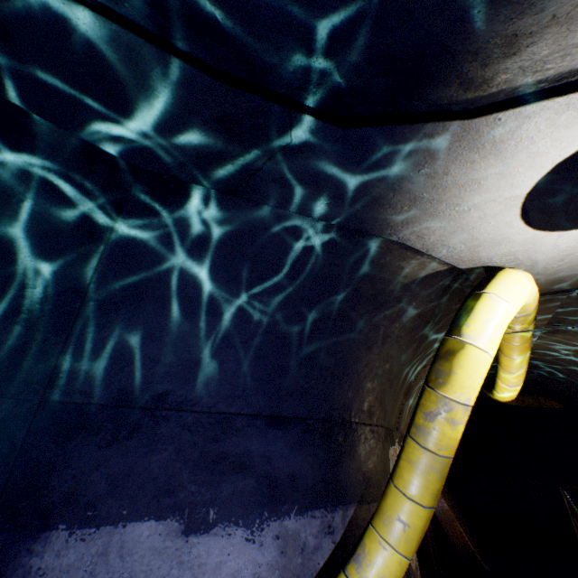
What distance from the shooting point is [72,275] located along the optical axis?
2652 millimetres

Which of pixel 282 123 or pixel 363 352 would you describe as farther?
pixel 363 352

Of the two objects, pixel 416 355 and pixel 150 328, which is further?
pixel 416 355

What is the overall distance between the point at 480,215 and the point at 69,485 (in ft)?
14.2

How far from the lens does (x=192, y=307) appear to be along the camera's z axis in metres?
3.07

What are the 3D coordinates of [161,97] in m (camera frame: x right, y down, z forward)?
(-0.78, -1.17, 1.76)

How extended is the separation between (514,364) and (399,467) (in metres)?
3.34

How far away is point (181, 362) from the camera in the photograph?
310cm

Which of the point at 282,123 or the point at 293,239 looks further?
the point at 293,239

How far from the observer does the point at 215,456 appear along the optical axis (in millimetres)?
3033

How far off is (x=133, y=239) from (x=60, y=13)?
1576mm

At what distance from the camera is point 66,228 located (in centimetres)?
248

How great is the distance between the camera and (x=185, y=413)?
3061mm

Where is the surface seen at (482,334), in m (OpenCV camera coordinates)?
(1.70, 0.40, 2.54)

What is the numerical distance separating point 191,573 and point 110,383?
1867 millimetres

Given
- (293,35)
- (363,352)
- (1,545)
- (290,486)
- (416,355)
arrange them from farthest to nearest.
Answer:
(416,355) → (363,352) → (290,486) → (1,545) → (293,35)

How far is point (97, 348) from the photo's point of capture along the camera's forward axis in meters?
2.84

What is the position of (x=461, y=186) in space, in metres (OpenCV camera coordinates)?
(1.37, -0.81, 2.29)

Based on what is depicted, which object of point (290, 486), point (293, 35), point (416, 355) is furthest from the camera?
point (416, 355)

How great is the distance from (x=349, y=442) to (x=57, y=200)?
13.1 feet

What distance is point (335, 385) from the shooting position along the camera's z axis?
3.68 metres

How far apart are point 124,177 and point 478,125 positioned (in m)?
2.62

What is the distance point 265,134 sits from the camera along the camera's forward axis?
6.41 feet
